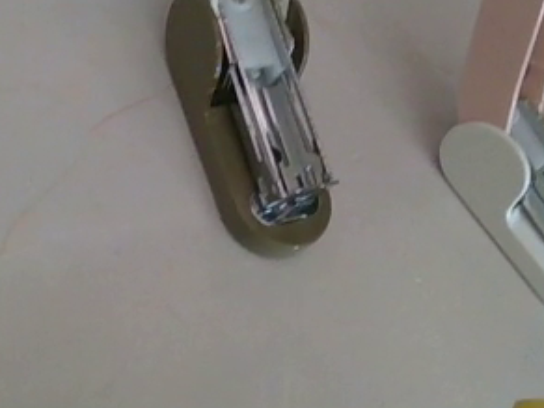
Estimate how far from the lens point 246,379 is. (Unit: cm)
The depth is 16.3 centimetres.
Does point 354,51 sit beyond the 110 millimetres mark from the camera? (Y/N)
Y.
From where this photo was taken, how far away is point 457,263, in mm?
That's 203 millimetres.
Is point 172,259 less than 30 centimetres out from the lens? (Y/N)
Y.
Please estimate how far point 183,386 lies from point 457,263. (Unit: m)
Somewhere around 0.086 metres.
